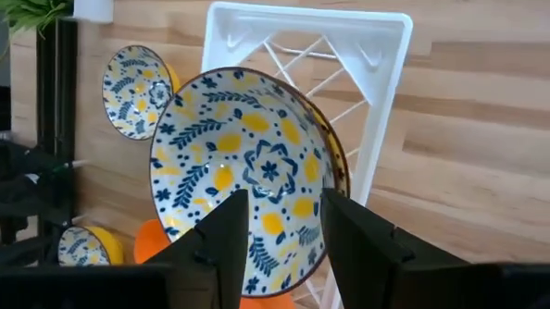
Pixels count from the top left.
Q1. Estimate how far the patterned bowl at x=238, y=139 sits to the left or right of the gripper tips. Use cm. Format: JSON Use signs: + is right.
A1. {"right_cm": -2.2}

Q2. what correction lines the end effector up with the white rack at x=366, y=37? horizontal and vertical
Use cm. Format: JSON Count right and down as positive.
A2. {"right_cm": 5.8, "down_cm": -5.6}

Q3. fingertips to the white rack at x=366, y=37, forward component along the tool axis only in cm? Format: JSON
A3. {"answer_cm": 10.2}

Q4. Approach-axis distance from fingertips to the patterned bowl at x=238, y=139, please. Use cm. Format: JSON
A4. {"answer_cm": 8.8}

